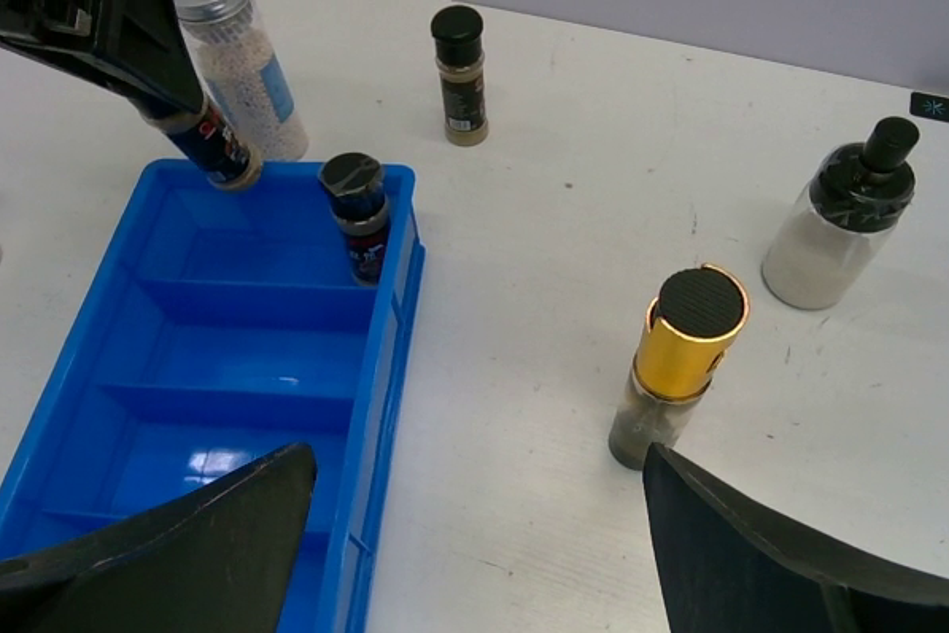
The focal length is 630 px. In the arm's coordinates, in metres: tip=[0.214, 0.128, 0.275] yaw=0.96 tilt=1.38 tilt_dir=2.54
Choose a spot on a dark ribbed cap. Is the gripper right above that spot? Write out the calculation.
Dark ribbed cap: at (455, 43)
Where the gripper would land: (510, 621)
Offset right in the picture ~ -0.040 m
Offset up in the picture ~ 0.410 m
Picture right, in the arm's axes = (cos(yaw), sin(yaw)) = (cos(0.96), sin(0.96)) = (0.574, 0.819)
Picture up, in the arm's axes = (-sin(yaw), cos(yaw)) = (-0.819, 0.574)
Move = offset right * picture right + offset up * picture up = -0.040 * (0.574, 0.819) + 0.410 * (-0.819, 0.574) = (-0.359, 0.203) m
New position = tip + move = (0.214, 0.128) + (-0.359, 0.203) = (-0.145, 0.331) m
Distance to move = sqrt((-0.359)**2 + 0.203**2) = 0.412 m
Lined up (within 0.02 m)? 0.412 >= 0.02, so no
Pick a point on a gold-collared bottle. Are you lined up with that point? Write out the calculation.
Gold-collared bottle: at (698, 314)
Where the gripper would land: (510, 621)
Offset right in the picture ~ 0.089 m
Offset up in the picture ~ 0.105 m
Picture right, in the arm's axes = (cos(yaw), sin(yaw)) = (cos(0.96), sin(0.96)) = (0.574, 0.819)
Picture up, in the arm's axes = (-sin(yaw), cos(yaw)) = (-0.819, 0.574)
Move = offset right * picture right + offset up * picture up = 0.089 * (0.574, 0.819) + 0.105 * (-0.819, 0.574) = (-0.035, 0.133) m
New position = tip + move = (0.214, 0.128) + (-0.035, 0.133) = (0.179, 0.261) m
Distance to move = sqrt((-0.035)**2 + 0.133**2) = 0.138 m
Lined up (within 0.02 m)? 0.138 >= 0.02, so no
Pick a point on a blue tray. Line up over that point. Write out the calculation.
Blue tray: at (228, 341)
Where the gripper would land: (510, 621)
Offset right in the picture ~ -0.213 m
Offset up in the picture ~ 0.198 m
Picture right, in the arm's axes = (cos(yaw), sin(yaw)) = (cos(0.96), sin(0.96)) = (0.574, 0.819)
Picture up, in the arm's axes = (-sin(yaw), cos(yaw)) = (-0.819, 0.574)
Move = offset right * picture right + offset up * picture up = -0.213 * (0.574, 0.819) + 0.198 * (-0.819, 0.574) = (-0.284, -0.061) m
New position = tip + move = (0.214, 0.128) + (-0.284, -0.061) = (-0.070, 0.067) m
Distance to move = sqrt((-0.284)**2 + (-0.061)**2) = 0.290 m
Lined up before moving (within 0.02 m)? 0.290 >= 0.02, so no
